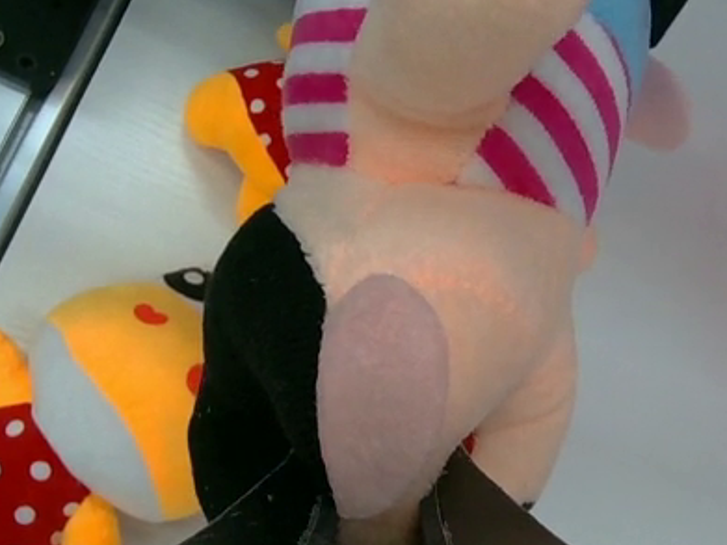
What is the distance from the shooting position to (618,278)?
19.94 inches

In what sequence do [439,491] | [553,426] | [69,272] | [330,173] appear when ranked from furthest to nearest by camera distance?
[69,272] > [553,426] > [330,173] > [439,491]

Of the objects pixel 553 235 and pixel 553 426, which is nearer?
pixel 553 235

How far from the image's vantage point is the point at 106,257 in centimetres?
41.0

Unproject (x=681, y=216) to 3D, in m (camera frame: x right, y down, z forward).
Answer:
(0.238, -0.042, 0.536)

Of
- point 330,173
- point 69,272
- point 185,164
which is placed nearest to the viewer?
point 330,173

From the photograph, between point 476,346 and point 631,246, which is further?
point 631,246

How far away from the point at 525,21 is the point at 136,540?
345 mm

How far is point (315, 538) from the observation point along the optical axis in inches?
3.19

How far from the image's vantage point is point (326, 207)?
0.404 feet

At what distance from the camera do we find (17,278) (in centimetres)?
39.5

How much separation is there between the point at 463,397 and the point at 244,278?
46mm

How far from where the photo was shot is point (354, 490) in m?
0.100

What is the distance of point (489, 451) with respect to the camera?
0.477ft

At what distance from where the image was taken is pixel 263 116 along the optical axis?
38.3 centimetres

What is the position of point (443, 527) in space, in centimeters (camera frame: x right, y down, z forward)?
(1.0, 3.0, 8.4)

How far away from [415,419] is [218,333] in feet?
0.185

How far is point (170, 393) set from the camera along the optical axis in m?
0.320

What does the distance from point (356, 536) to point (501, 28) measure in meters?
0.074

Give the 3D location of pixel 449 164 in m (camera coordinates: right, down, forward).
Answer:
(0.014, -0.018, 0.122)

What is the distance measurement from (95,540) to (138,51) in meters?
0.276

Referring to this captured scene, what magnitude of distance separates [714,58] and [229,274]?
1.866 feet
